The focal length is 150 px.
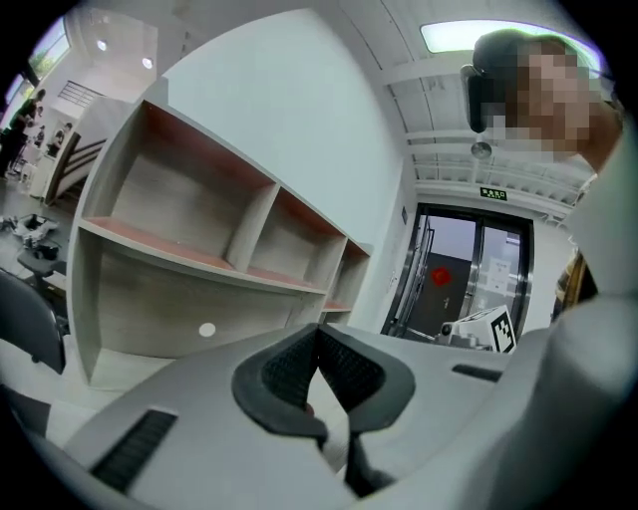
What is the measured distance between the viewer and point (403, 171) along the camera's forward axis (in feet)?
4.515

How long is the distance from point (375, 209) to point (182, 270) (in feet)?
3.422

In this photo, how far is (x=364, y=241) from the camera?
922 mm

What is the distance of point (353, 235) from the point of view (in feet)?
2.669

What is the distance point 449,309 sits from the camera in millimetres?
2057

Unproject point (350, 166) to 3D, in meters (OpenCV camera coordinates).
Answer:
(0.166, -0.427, 0.682)

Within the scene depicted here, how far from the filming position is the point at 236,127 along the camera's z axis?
302mm

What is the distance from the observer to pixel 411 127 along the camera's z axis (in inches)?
48.13

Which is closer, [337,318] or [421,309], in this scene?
[337,318]

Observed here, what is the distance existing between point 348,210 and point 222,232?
1.889 ft

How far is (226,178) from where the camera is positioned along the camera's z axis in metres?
0.336

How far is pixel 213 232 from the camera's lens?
0.343 meters

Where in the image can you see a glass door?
(469, 280)

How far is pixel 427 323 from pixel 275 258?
3.040 m

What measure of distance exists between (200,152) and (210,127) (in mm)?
87

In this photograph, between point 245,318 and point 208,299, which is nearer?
point 208,299

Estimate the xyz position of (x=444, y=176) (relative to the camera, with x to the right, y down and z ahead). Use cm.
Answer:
(178.7, -106.4, 160.8)

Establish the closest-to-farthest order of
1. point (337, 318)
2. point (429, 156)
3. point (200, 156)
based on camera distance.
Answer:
point (200, 156)
point (337, 318)
point (429, 156)
